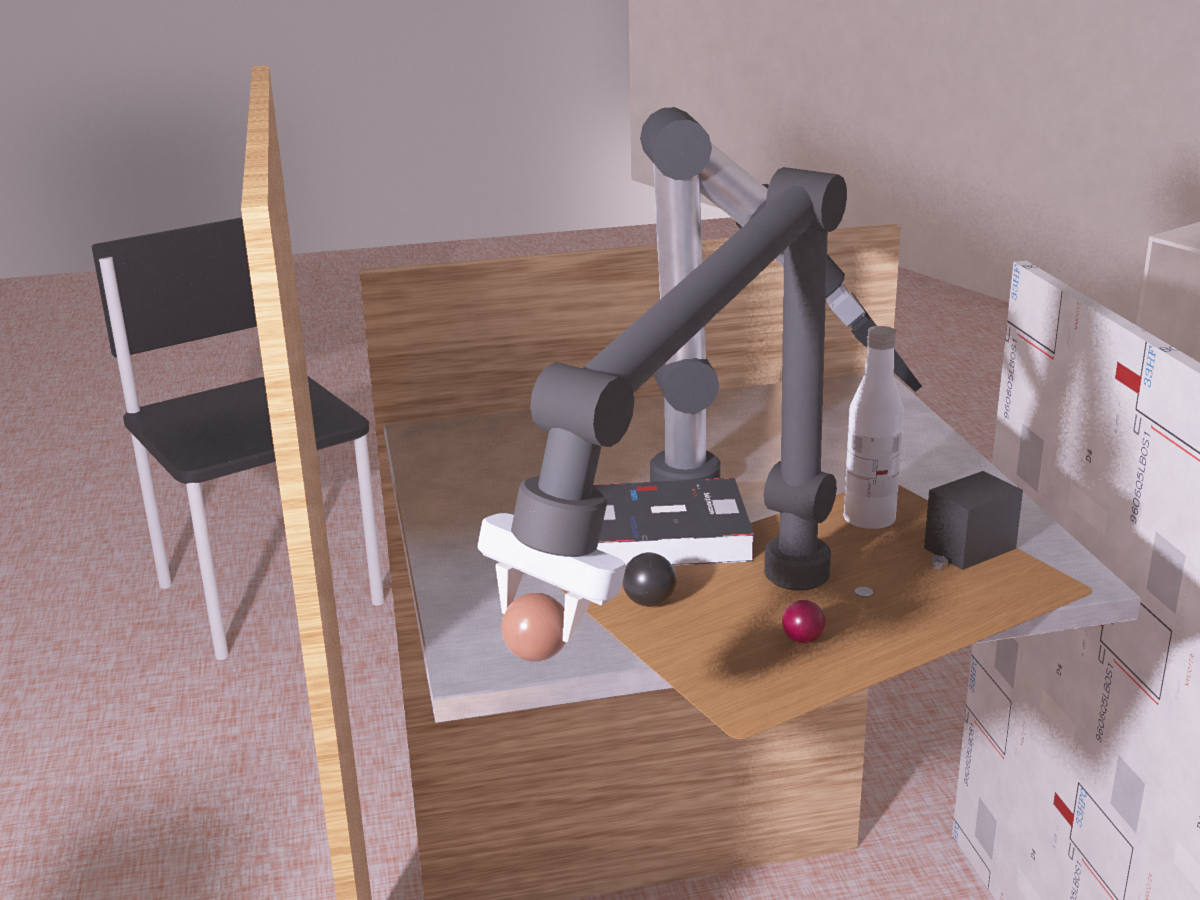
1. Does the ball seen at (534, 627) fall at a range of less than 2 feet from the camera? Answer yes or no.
No
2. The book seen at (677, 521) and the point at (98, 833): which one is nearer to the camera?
book seen at (677, 521)
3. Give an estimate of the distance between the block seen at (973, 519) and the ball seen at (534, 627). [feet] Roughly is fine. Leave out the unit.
2
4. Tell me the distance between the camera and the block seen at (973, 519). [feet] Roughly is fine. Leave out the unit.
5
